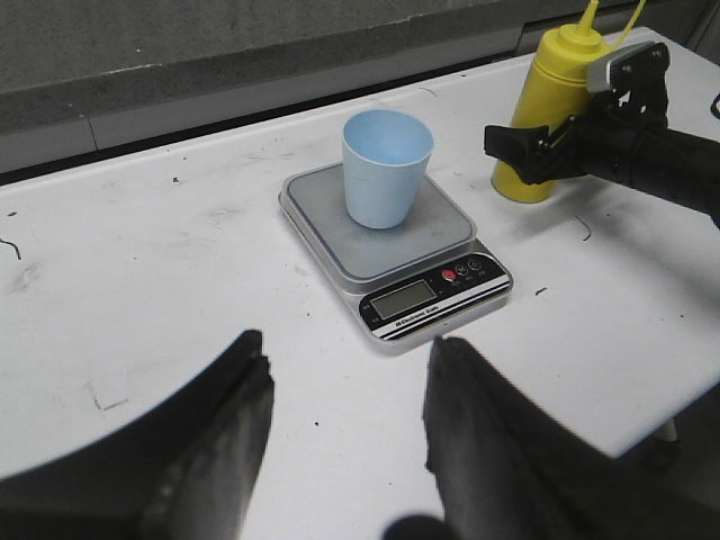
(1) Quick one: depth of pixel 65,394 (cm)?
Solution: 39.7
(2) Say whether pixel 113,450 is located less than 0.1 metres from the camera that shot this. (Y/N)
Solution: Y
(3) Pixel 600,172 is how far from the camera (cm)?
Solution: 49.4
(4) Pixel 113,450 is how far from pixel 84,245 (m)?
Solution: 0.474
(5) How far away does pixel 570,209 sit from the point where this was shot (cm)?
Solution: 59.0
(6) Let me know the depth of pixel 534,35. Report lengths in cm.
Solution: 82.5
